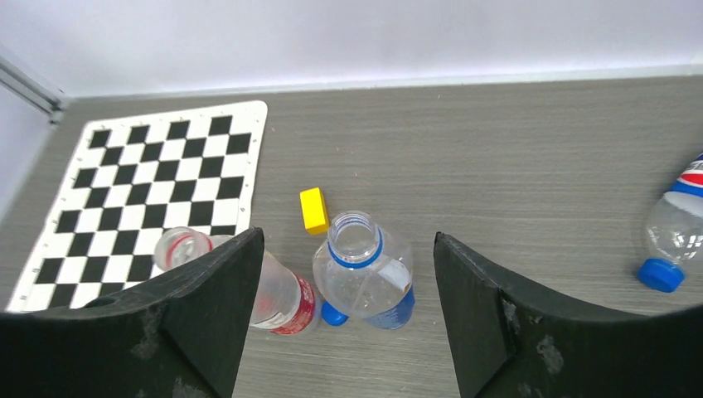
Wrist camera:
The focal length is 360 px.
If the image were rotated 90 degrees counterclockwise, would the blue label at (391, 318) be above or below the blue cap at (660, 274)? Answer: Below
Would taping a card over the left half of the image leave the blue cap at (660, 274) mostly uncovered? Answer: Yes
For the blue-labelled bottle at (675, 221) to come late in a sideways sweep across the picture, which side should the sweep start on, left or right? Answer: Left
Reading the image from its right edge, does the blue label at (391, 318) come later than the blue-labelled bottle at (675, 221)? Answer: Yes
